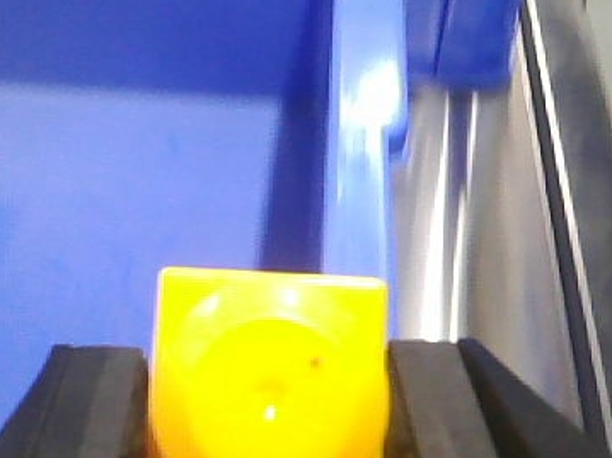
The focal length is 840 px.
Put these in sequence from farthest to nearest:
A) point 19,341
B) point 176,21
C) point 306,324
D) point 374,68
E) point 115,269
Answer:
point 176,21
point 115,269
point 19,341
point 374,68
point 306,324

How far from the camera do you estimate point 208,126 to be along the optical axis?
18.94 inches

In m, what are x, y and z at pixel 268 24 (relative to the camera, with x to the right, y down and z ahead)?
(-0.020, -0.114, 0.466)

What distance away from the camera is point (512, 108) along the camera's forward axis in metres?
0.502

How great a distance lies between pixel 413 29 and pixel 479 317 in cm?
18.4

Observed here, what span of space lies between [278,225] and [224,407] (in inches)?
13.32

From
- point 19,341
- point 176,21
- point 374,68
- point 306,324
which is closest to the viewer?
point 306,324

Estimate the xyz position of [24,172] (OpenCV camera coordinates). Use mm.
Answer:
(-152, -30, 452)

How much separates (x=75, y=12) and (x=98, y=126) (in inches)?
2.58

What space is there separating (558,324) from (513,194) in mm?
86

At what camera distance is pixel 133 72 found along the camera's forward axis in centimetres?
49.3

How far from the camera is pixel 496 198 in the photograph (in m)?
0.454

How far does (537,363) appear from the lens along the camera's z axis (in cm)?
37.9

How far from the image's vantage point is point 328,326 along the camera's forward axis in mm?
100

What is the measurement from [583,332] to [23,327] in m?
0.249

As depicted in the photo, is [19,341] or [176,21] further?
[176,21]

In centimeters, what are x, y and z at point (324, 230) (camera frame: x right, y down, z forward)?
(0.5, 0.0, 20.3)

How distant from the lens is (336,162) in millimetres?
220

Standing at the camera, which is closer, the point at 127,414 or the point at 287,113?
the point at 127,414

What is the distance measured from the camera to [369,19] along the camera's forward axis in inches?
10.43

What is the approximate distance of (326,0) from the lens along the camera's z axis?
44.0cm

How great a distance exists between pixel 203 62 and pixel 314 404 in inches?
16.25
